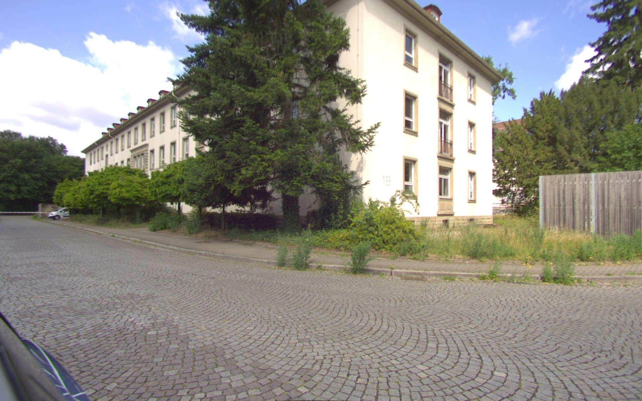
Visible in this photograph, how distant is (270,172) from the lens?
36.3ft

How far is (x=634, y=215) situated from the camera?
11119 millimetres

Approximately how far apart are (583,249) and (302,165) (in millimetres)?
9045

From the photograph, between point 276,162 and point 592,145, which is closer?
point 276,162

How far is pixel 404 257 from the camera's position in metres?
10.2

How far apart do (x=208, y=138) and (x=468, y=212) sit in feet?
60.7

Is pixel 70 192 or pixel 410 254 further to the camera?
pixel 70 192

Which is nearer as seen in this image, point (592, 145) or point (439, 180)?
point (439, 180)

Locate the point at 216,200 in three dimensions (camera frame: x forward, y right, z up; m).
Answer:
(13.61, -4.07, -0.04)

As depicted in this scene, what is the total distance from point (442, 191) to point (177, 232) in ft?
54.4

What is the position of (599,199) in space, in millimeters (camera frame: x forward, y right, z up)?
(11775, 9998, -5)

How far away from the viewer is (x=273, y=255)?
11.2 m

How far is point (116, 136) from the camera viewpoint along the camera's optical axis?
47.1 m

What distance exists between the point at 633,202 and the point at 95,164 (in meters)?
66.4

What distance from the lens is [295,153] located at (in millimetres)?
10964

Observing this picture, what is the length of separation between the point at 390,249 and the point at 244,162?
5.72 metres

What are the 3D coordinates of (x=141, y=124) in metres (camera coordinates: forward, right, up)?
(38.96, -20.32, 8.51)

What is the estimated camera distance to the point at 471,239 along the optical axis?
33.7 feet

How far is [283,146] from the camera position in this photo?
40.1 ft

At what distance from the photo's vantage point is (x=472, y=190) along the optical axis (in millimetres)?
24391

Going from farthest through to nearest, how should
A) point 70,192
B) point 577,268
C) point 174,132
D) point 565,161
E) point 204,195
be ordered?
point 70,192 > point 174,132 > point 565,161 > point 204,195 > point 577,268

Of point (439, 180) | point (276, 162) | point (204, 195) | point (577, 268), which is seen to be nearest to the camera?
point (577, 268)

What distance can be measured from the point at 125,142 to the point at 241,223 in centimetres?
3213
